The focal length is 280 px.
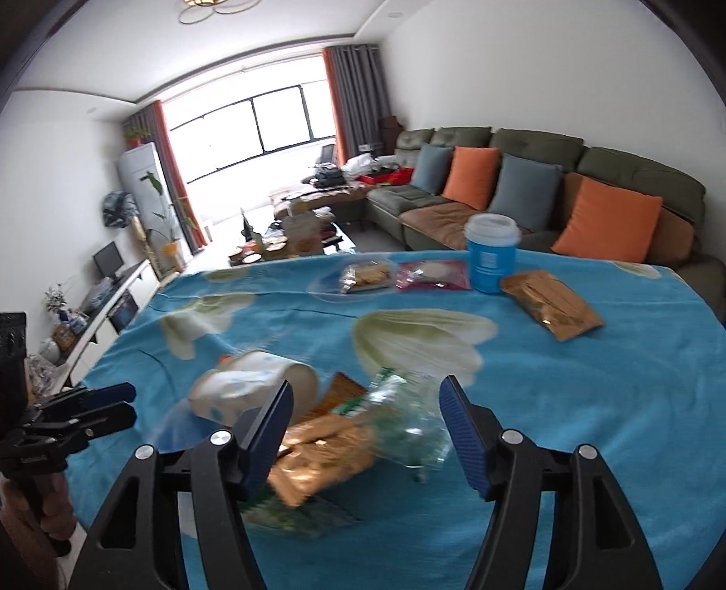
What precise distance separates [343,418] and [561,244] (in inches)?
42.80

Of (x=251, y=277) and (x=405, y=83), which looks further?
(x=405, y=83)

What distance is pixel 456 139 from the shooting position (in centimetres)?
164.4

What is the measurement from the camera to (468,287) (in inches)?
10.60

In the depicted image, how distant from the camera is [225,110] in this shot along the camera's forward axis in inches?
121.33

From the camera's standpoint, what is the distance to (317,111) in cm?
364.5

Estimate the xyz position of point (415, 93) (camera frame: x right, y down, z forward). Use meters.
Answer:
(0.515, -2.269, 2.168)

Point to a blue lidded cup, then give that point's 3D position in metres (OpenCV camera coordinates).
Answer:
(492,254), at (0.114, -0.054, 0.229)

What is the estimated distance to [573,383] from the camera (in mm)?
154

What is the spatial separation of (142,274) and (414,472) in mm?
2979

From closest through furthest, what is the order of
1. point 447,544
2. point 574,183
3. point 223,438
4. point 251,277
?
point 223,438 < point 447,544 < point 251,277 < point 574,183

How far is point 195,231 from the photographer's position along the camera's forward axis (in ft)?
9.85

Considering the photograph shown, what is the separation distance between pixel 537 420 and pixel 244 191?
4.86 metres

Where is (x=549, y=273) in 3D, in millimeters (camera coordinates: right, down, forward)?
(192, -43, 244)

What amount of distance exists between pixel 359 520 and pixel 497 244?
235 mm

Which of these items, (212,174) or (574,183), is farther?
(212,174)

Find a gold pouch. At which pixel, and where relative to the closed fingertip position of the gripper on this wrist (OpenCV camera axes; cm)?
[551, 304], offset (16.3, -4.5, 7.7)

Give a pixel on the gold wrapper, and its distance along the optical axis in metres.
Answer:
(317, 449), 0.119 metres

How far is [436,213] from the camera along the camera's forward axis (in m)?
1.41

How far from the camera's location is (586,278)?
0.24 m

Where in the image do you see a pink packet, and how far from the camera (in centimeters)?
(431, 274), 29.3 centimeters

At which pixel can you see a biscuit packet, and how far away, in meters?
(368, 274), 0.306 meters
